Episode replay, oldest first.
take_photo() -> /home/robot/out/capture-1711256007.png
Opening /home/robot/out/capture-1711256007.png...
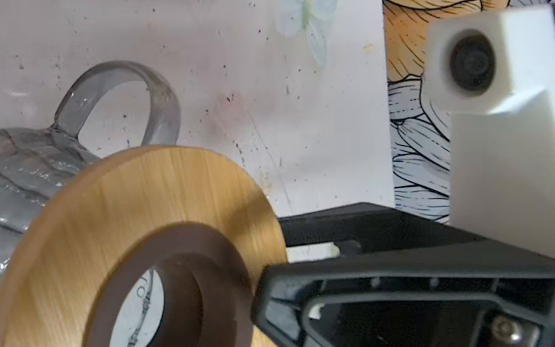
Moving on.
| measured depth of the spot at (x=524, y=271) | 15.3 centimeters |
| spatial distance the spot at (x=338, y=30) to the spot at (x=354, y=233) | 31.8 centimeters |
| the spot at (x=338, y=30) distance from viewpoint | 47.6 centimeters |
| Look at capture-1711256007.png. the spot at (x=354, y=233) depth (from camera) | 19.6 centimeters |
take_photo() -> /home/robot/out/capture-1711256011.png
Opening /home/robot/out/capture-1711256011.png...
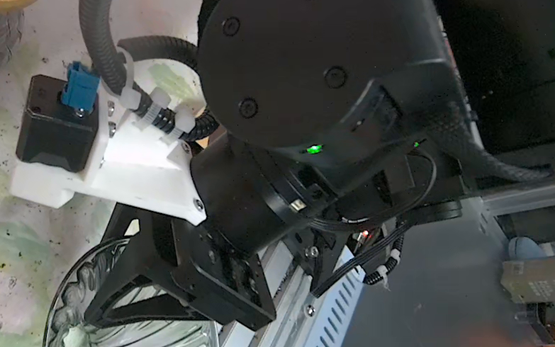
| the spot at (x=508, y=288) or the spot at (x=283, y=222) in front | The spot at (x=283, y=222) |
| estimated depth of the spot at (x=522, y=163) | 20.1 centimeters |
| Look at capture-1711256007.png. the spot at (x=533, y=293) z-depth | 15.7 centimeters |
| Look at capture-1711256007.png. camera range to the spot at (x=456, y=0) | 59.9 centimeters |
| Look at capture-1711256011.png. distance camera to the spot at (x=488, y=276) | 77.8 centimeters |
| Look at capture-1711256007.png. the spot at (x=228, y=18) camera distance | 33.3 centimeters |
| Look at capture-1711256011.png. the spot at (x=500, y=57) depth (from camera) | 19.5 centimeters |
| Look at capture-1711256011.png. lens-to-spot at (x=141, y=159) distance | 21.5 centimeters |
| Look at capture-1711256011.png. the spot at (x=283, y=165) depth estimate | 22.2 centimeters |
